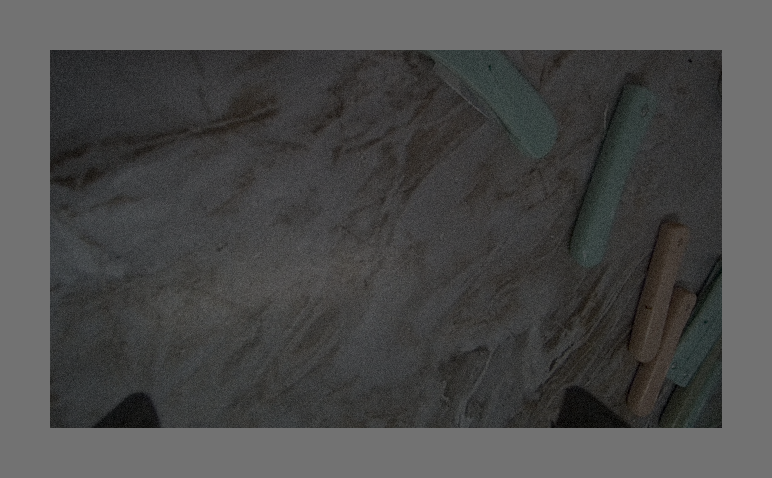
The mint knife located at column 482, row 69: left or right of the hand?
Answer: right
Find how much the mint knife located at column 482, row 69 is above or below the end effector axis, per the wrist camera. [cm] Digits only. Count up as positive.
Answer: 5.0
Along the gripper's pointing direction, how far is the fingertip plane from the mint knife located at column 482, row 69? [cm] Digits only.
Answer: 10.8
